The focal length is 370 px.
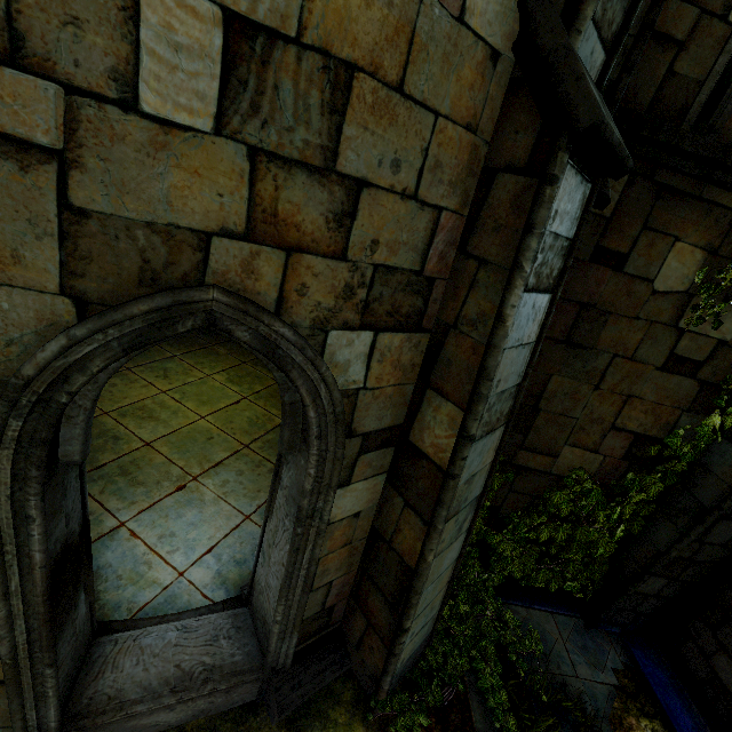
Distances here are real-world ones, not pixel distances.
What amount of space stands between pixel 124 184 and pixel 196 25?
685mm

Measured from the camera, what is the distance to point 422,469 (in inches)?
121

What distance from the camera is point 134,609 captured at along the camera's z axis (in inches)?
159

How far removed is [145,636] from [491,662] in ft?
12.5

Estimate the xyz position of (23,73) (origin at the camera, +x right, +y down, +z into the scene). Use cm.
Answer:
(-126, -108, 135)

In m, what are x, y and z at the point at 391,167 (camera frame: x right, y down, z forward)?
(0.14, -1.11, 2.04)

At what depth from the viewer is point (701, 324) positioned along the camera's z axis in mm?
4168

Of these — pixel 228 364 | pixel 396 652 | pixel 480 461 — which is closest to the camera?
pixel 480 461

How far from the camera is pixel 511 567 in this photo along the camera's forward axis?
5.10 metres

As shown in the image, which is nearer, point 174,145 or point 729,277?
point 174,145

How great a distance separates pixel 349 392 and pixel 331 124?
5.27 ft

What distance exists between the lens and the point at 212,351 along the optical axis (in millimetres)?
9406

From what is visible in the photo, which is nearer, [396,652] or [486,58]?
[486,58]

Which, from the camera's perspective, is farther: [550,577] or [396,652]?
[550,577]

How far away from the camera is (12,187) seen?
1.48 m

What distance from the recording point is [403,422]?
125 inches

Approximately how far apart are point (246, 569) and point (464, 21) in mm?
5677

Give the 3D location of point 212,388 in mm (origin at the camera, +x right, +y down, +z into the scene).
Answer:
(-3369, 488, 8016)

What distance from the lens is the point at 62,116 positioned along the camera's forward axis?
1.43m

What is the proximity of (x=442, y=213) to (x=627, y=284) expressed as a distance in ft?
9.45

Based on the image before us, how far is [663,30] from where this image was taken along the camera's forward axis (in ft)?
10.6

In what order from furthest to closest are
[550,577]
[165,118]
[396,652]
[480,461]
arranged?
1. [550,577]
2. [396,652]
3. [480,461]
4. [165,118]

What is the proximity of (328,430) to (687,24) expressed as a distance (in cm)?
466
